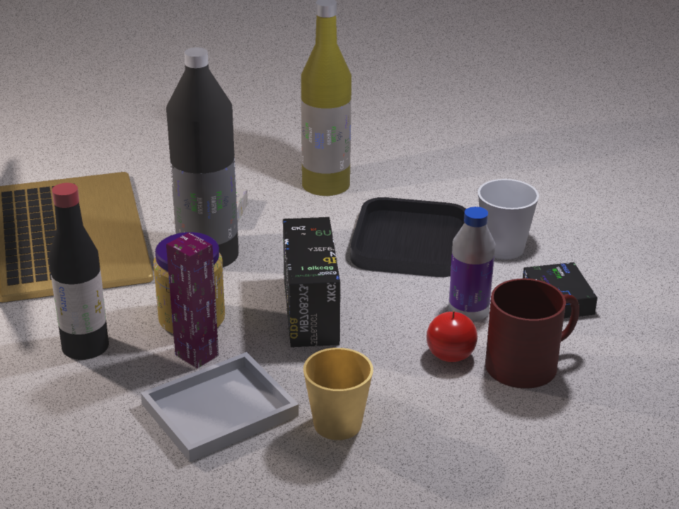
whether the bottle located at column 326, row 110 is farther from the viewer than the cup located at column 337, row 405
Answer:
Yes
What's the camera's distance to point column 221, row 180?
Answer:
1.66 m
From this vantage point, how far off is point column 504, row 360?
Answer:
1.49 m
